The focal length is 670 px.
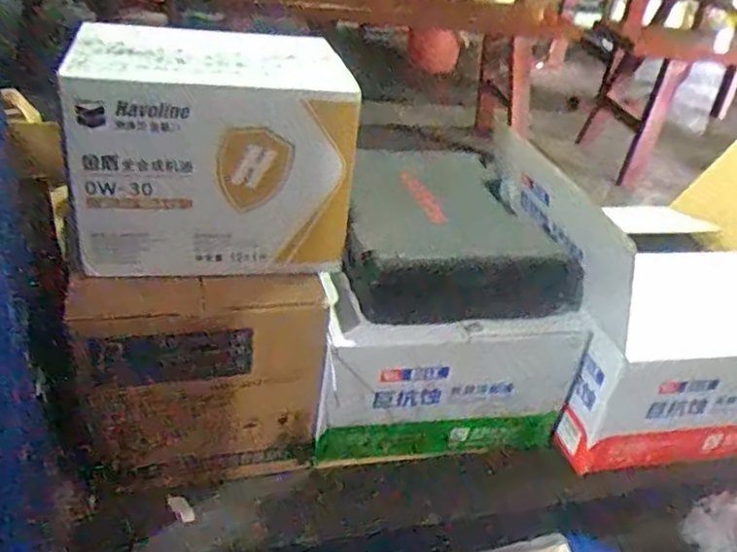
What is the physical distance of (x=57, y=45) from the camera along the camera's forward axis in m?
0.713

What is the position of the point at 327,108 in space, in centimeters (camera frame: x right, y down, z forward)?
(-5.1, -20.6, 82.3)

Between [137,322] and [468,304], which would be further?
[468,304]

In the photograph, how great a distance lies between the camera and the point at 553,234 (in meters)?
1.108

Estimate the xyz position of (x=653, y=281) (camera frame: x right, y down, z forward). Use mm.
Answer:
(465, 9, 1092)

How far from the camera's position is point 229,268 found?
3.000ft

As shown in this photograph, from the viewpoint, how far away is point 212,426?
3.091 ft

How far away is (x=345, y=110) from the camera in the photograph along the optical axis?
0.830 m

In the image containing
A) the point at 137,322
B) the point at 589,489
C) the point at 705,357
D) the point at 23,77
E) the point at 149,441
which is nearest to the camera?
the point at 23,77

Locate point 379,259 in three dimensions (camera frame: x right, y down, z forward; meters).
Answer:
(0.016, -0.023, 0.956)

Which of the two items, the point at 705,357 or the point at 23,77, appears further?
the point at 705,357

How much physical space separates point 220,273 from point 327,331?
0.166 meters

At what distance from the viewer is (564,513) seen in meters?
1.127

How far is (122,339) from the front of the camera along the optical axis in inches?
32.53

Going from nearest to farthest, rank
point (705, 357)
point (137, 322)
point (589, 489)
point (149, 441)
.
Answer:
point (137, 322), point (149, 441), point (705, 357), point (589, 489)

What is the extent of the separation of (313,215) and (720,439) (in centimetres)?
80.7

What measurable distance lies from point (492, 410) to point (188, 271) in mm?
523

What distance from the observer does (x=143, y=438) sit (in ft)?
3.002

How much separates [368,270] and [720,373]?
0.584 meters

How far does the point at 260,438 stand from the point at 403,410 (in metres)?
0.217

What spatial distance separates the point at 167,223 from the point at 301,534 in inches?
19.71

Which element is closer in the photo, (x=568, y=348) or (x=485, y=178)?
(x=568, y=348)

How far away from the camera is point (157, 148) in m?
0.801
